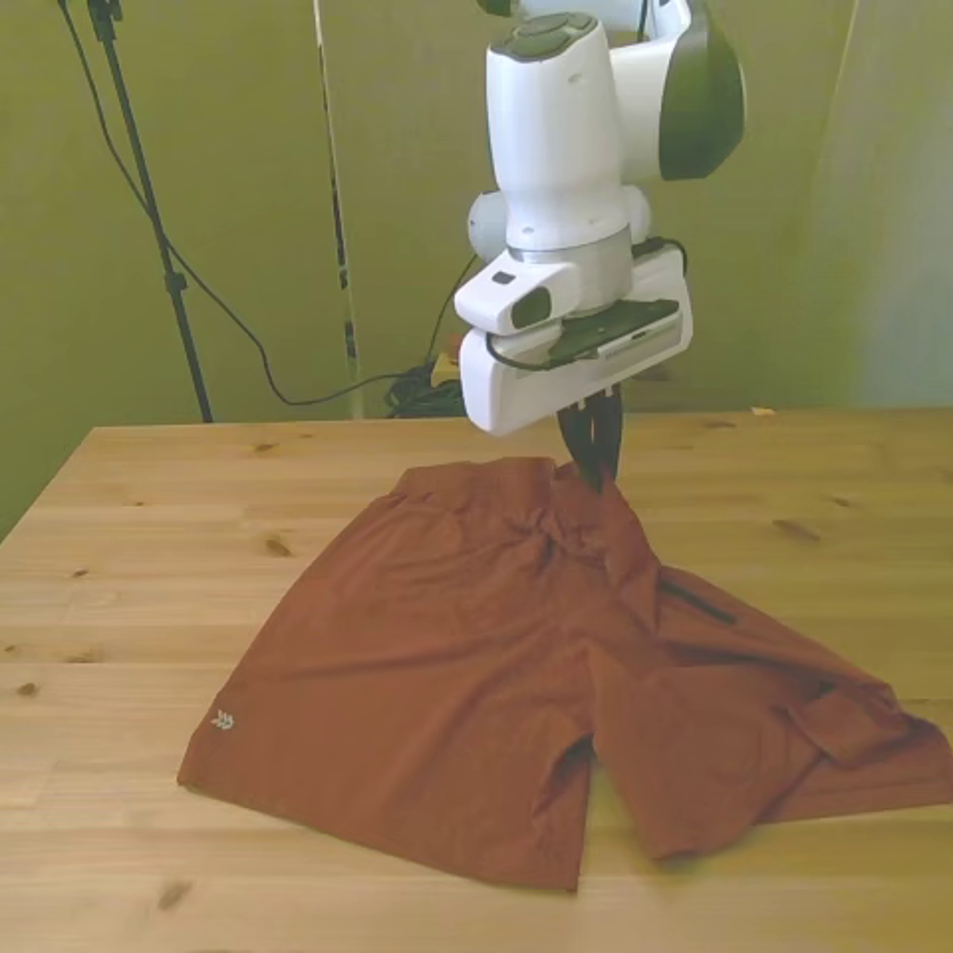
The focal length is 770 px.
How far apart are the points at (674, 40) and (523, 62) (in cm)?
14.4
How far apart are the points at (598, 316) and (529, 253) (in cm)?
7.1
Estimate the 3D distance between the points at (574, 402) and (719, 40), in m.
0.267
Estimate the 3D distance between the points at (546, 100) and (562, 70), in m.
0.018
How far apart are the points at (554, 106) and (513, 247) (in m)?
0.100
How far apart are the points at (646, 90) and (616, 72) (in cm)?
2.6
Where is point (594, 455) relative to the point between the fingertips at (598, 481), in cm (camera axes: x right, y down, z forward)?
-0.9, -2.1, -3.0
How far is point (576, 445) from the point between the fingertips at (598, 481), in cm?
4.6
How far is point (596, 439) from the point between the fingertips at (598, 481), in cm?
5.0
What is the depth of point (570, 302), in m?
0.535
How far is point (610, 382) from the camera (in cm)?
61.6
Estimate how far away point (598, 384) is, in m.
0.603
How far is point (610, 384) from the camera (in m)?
0.617
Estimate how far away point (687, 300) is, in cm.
61.2
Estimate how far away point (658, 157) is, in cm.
55.7
